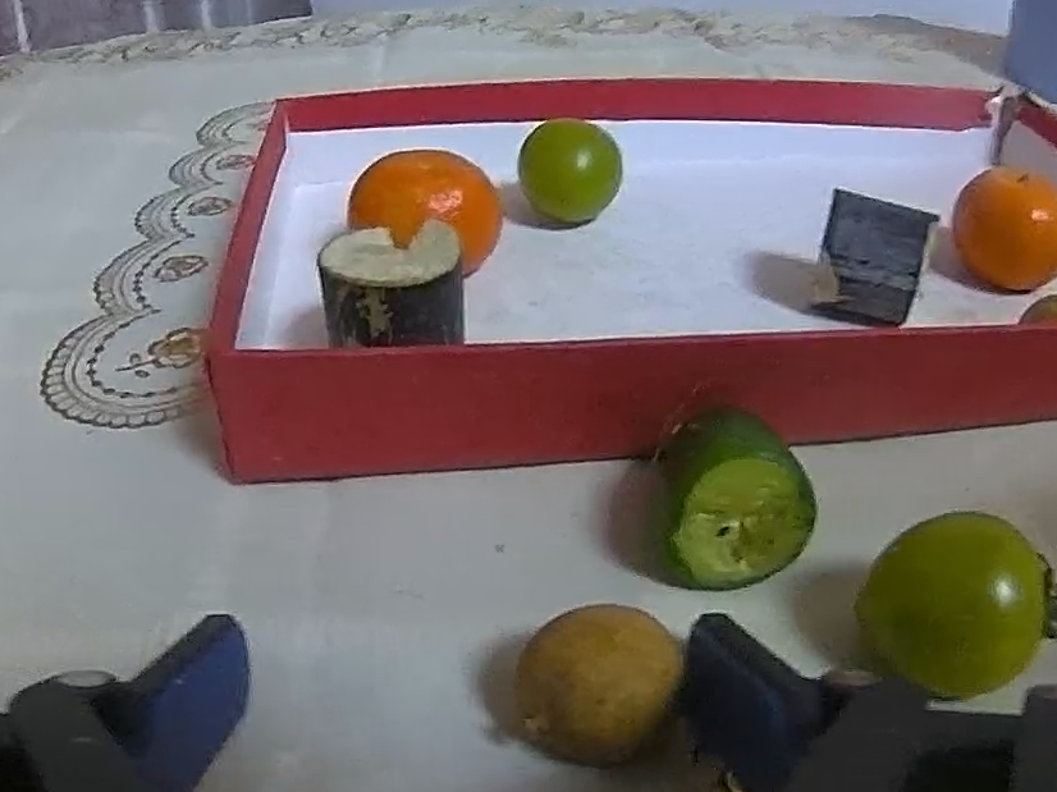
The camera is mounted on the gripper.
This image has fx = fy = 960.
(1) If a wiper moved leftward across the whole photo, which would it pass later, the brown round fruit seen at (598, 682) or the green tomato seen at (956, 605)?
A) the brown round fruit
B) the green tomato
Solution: A)
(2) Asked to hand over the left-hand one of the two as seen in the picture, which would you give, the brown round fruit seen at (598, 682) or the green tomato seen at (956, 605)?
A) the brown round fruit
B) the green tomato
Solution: A)
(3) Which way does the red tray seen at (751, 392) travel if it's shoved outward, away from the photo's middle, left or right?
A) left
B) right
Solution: B)
